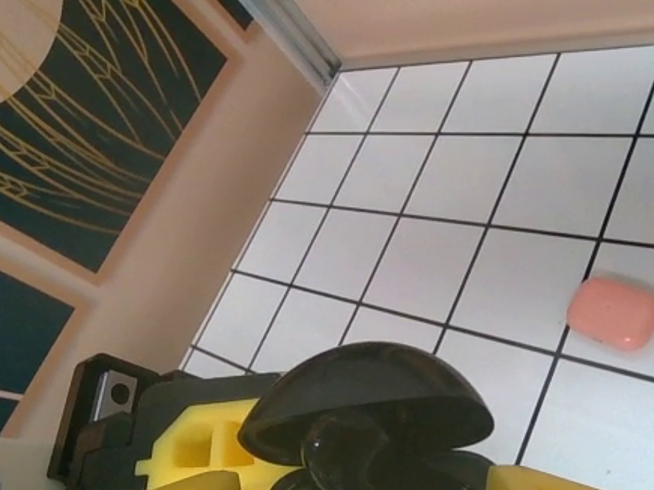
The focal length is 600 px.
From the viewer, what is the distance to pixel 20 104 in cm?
60.0

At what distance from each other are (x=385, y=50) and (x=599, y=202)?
388 millimetres

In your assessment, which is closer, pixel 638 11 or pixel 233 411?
pixel 233 411

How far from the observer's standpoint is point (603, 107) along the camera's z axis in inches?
20.46

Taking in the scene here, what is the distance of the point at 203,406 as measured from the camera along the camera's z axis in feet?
0.44

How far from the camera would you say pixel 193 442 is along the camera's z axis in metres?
0.13

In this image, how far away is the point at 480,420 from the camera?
0.10 meters

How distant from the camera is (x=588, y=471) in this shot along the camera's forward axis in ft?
1.24

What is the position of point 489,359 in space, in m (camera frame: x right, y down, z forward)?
(0.129, 0.091, 0.461)

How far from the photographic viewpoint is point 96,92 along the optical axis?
650 mm

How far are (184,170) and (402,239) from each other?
30.0cm

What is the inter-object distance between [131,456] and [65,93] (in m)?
0.58

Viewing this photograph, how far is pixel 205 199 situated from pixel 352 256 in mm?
240

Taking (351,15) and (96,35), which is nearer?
(96,35)

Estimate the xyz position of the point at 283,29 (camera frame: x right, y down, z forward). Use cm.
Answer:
(-5.6, -28.0, 79.0)

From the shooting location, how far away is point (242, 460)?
12.7 cm

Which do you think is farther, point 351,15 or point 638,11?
point 351,15

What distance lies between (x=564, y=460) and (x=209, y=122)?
0.56 m

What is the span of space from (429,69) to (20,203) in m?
0.46

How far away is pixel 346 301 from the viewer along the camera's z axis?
58.1cm

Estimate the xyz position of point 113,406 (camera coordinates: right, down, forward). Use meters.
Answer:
(-0.059, 0.045, 0.164)

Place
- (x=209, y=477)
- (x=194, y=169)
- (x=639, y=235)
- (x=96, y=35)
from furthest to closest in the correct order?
(x=194, y=169)
(x=96, y=35)
(x=639, y=235)
(x=209, y=477)

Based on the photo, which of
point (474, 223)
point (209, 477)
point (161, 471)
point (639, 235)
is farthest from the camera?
point (474, 223)
